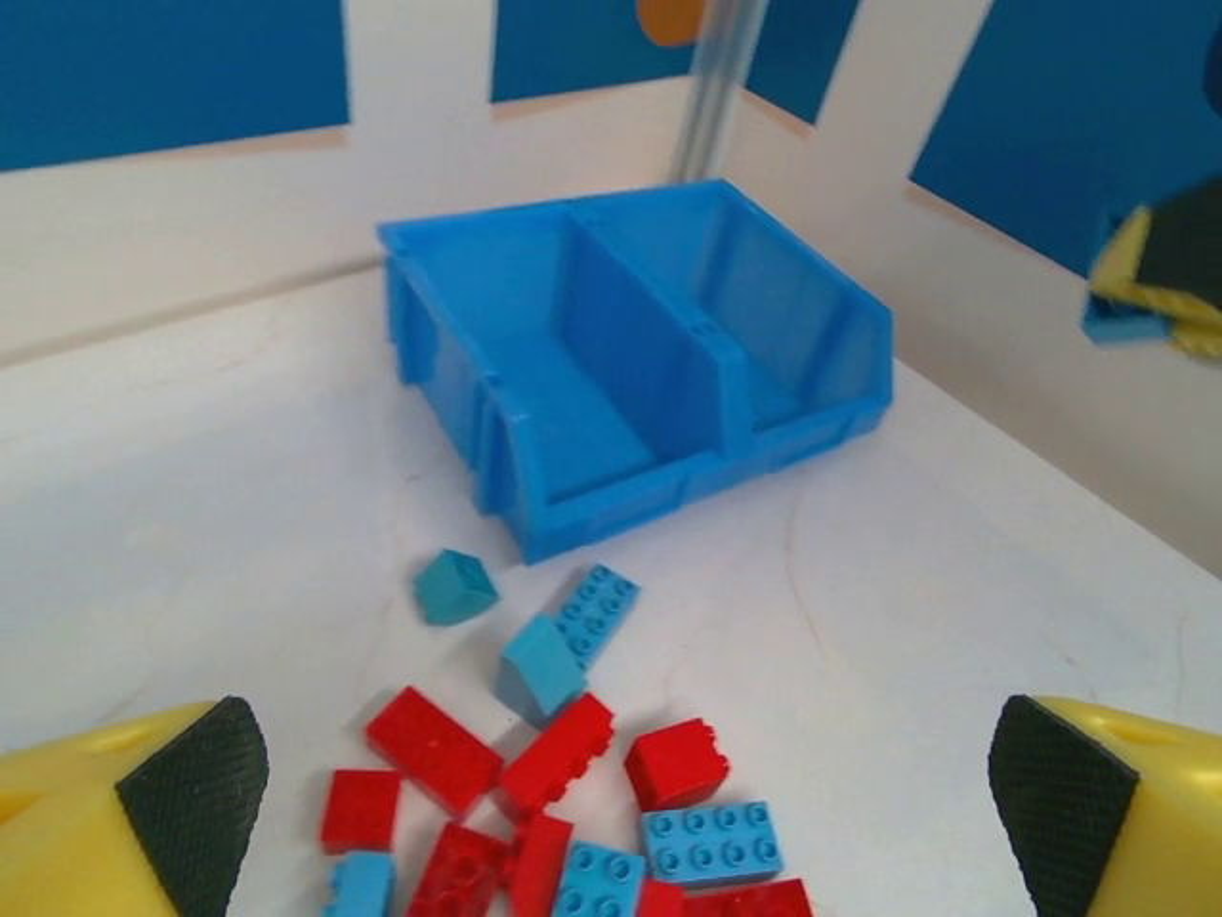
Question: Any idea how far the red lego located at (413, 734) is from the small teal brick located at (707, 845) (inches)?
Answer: 5.9

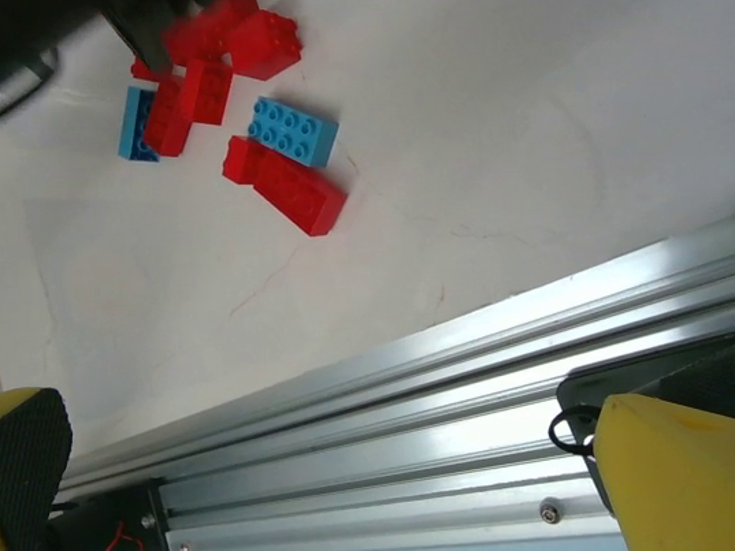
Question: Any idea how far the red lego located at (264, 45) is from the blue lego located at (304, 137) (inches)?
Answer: 2.7

